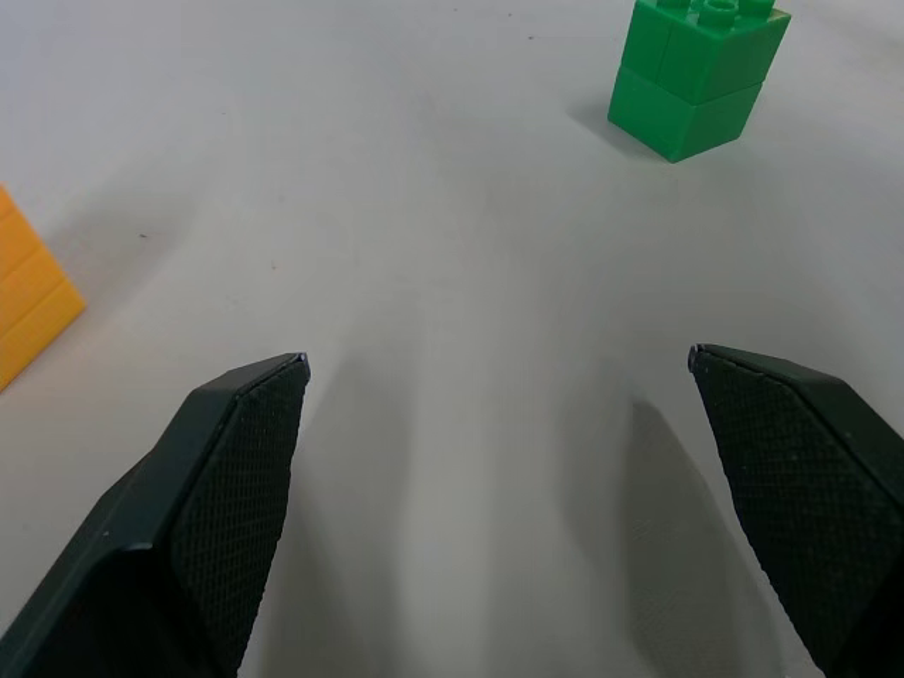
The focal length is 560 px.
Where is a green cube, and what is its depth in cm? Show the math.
Position in the image: (675, 127)
Edges: (609, 109), (744, 125)
Apparent span = √((744 - 609)² + (125 - 109)²) = 136 px
Actual span ≈ 4.3 cm
Depth = focal length · actual span / apparent span = 560 · 4.3 / 136 = 17.7 cm
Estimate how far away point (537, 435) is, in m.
0.11
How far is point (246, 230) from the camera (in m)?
0.15
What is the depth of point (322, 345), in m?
0.12
